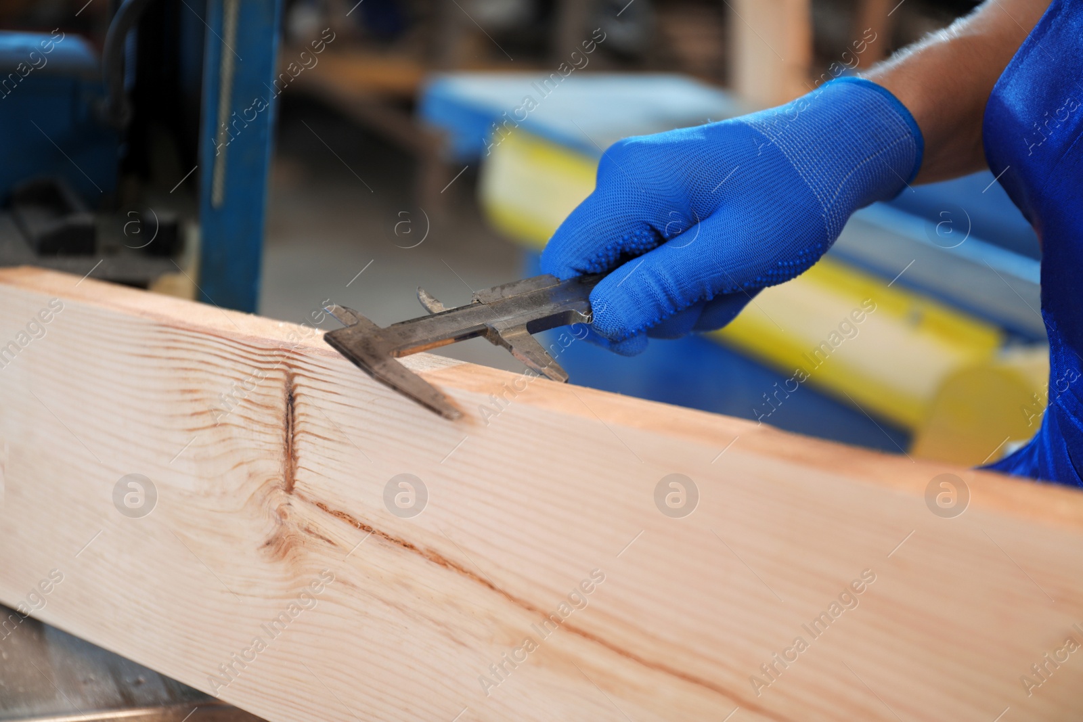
(1) Which one is more in the foreground, the blue work glove or point 810,526?
Solution: point 810,526
(2) Calculate the distance from point 340,480 to the blue work glove @ 730,208. (Unit: cm)
Solution: 21.6
(3) Could you estimate how far the sliding caliper is from the camera? (Unit: cm)
Solution: 46.6
(4) Tell me how far into the scene point 484,587 sits, measured from the camera. (Unit: cm)
Solution: 45.5
